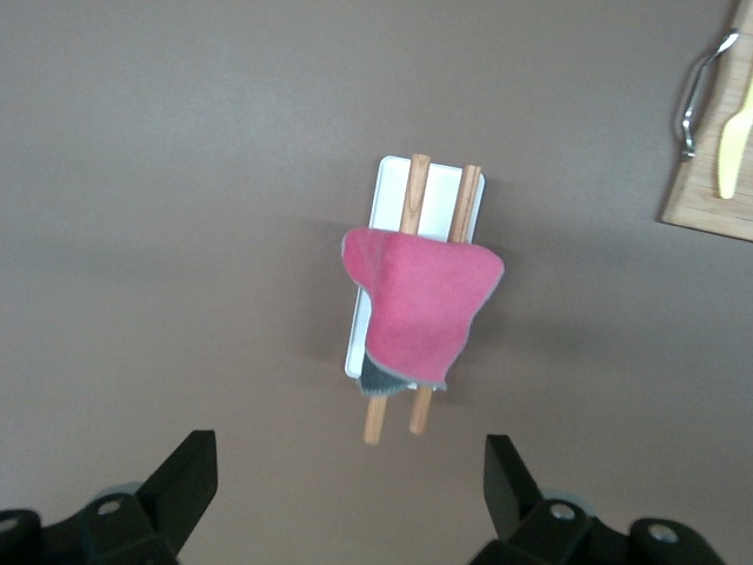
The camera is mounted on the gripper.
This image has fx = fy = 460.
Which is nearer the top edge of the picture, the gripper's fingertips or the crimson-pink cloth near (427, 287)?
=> the crimson-pink cloth near (427, 287)
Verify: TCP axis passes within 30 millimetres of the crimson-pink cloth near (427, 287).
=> no
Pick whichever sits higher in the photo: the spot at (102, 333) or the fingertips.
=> the spot at (102, 333)
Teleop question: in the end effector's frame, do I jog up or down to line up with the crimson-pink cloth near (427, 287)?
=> up
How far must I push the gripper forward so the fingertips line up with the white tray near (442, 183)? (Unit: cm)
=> approx. 30.6 centimetres
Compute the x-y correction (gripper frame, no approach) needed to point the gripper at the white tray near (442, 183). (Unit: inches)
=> right: 2.9 inches, up: 5.5 inches
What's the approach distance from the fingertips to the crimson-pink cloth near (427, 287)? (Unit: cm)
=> approx. 20.4 centimetres
